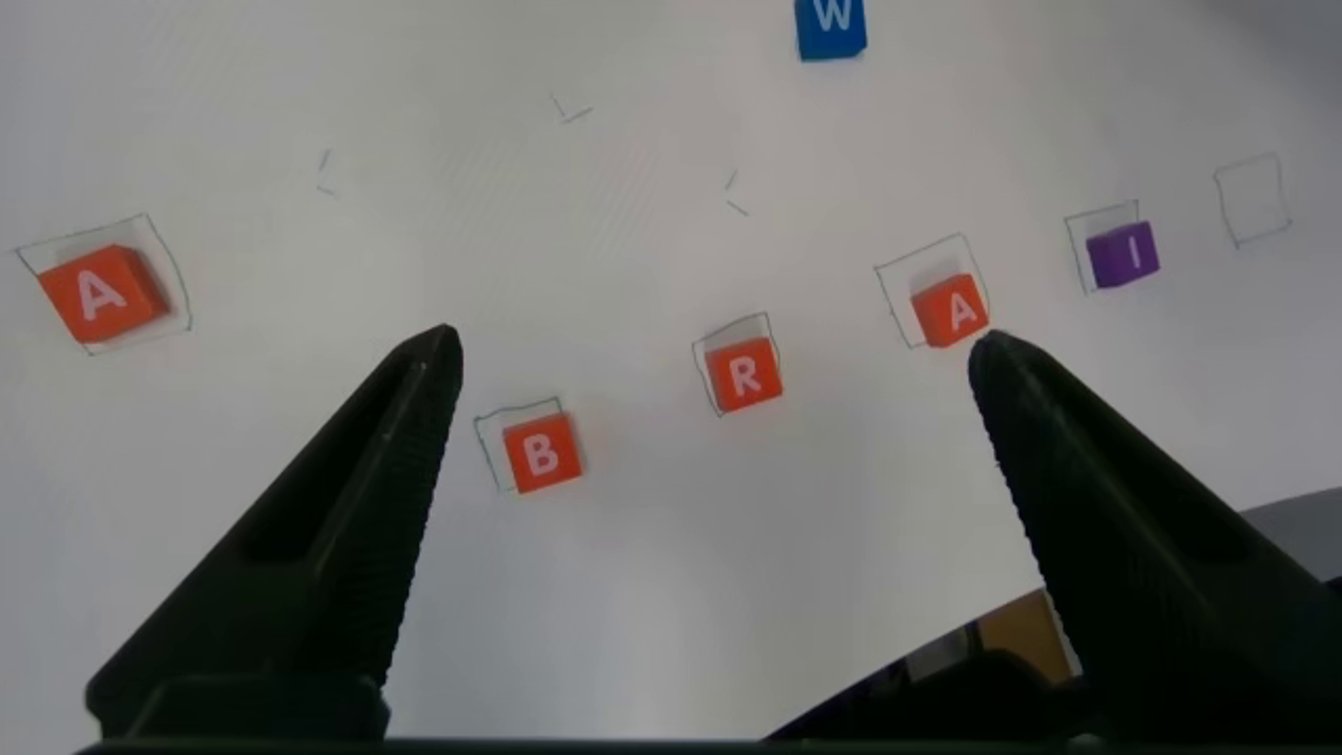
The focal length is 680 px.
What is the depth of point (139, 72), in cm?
27.3
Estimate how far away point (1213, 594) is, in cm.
7.2
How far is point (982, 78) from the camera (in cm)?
36.0
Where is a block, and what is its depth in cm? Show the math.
Pixel: (105, 294)
Opposite edges: (87, 253), (120, 335)
Size in the image = sqrt((120 - 87)^2 + (335 - 253)^2) = 88 px
Actual size: about 3.3 cm
Distance = focal length * actual size / size in the image = 680 * 3.3 / 88 = 25.5 cm
